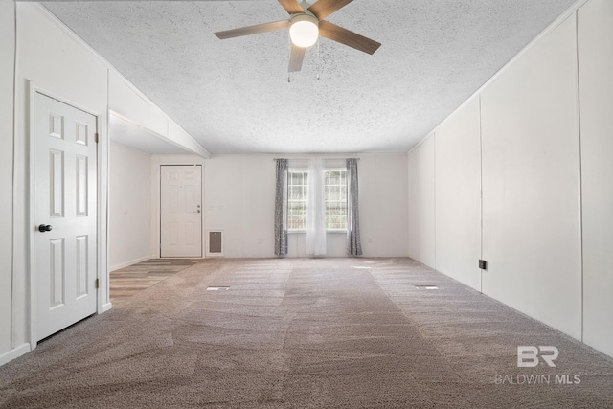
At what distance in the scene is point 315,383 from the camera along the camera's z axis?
172 cm

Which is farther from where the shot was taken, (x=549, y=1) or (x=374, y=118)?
(x=374, y=118)

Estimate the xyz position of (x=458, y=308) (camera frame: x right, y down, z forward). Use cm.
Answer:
(158, 109, 301)

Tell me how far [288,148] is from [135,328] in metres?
4.49

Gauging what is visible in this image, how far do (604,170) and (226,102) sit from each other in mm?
3795

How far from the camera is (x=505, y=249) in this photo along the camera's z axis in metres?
3.12

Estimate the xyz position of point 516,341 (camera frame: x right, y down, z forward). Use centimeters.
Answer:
(164, 107, 225)

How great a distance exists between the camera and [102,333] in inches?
97.1

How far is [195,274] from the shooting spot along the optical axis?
485 centimetres

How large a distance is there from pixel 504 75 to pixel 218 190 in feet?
18.5

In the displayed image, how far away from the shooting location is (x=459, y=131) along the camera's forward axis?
4.16 metres

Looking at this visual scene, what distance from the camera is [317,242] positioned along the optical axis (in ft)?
21.6

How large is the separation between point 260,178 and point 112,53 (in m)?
4.18

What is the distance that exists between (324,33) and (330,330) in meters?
2.33

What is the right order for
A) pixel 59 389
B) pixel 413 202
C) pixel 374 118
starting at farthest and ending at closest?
pixel 413 202, pixel 374 118, pixel 59 389

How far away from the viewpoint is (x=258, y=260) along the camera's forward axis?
6.32 metres

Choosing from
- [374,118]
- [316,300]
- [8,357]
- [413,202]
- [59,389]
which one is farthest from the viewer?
[413,202]

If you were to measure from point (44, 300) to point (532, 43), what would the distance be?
4.71m

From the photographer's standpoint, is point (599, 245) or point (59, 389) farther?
point (599, 245)

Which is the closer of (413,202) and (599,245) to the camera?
(599,245)

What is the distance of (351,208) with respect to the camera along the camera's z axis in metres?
6.58

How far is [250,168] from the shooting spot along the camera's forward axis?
6.78 m

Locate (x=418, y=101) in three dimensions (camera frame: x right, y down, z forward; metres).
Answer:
(1.46, -1.36, 3.79)
